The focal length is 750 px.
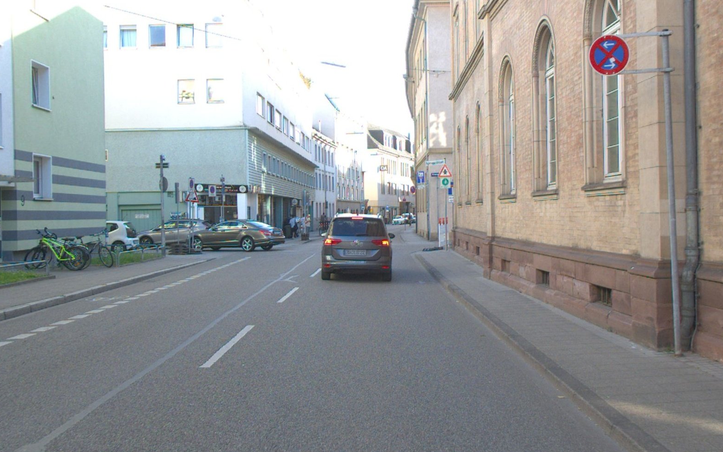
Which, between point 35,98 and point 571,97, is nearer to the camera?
point 571,97

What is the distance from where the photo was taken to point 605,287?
408 inches

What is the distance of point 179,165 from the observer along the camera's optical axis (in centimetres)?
4240

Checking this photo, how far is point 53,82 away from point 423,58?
87.4 ft

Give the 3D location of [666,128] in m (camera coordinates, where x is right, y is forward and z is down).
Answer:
(3.29, 8.02, -1.00)

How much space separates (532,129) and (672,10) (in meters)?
5.84

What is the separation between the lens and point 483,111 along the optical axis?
21.0 metres

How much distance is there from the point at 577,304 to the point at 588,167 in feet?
6.24

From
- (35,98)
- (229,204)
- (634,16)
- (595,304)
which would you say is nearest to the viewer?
(634,16)

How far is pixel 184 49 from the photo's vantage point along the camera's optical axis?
139 feet

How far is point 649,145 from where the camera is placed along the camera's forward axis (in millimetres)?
8579

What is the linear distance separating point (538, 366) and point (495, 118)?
9923 mm

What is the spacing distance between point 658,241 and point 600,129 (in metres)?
2.78

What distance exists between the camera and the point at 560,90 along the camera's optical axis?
12.0m

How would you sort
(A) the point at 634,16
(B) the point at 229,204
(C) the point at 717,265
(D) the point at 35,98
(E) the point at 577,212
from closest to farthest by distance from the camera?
(C) the point at 717,265 < (A) the point at 634,16 < (E) the point at 577,212 < (D) the point at 35,98 < (B) the point at 229,204

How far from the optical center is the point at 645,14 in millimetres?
8421

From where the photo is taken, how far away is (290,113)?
62.0 m

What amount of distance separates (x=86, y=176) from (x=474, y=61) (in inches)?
561

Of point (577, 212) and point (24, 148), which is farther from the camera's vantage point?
point (24, 148)

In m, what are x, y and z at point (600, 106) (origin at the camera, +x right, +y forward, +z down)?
(3.40, 10.55, -1.61)

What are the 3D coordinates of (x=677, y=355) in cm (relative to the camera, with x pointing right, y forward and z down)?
(325, 770, 127)

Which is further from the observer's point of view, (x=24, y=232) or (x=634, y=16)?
(x=24, y=232)

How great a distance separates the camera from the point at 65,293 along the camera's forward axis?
15.6 meters
